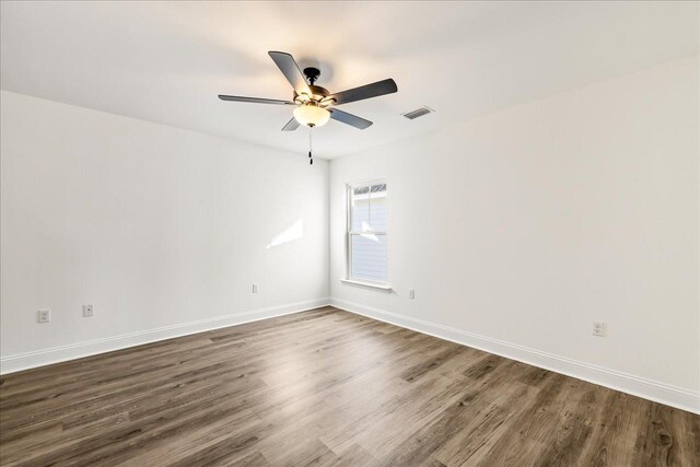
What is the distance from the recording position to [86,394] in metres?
2.36

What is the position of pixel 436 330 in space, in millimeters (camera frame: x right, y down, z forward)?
(1075, 1203, 3670)

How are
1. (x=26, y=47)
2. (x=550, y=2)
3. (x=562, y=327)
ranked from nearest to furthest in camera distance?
(x=550, y=2) < (x=26, y=47) < (x=562, y=327)

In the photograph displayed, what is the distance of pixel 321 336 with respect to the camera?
3.66 m

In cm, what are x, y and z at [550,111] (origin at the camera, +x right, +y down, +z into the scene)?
(189, -116, 280)

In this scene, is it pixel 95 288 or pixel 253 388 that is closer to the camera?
pixel 253 388

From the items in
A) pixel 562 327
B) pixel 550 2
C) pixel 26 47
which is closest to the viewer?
pixel 550 2

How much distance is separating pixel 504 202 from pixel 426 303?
1.55 meters

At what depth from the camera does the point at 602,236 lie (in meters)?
2.54

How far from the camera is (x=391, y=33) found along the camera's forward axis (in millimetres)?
1943

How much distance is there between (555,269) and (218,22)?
334cm

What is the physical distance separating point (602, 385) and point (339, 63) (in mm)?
3385

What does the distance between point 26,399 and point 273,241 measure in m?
2.88

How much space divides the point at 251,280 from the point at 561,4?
421 centimetres

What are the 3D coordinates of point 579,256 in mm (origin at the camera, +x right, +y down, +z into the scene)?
(2050, 206, 2656)

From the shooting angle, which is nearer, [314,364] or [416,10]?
[416,10]

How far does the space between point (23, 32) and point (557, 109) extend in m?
4.14

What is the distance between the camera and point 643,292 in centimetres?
235

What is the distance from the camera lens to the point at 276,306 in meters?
4.56

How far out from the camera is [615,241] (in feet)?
8.13

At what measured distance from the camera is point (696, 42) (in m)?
2.02

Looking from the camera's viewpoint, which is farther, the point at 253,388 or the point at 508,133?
the point at 508,133

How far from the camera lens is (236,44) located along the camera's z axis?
2031 millimetres
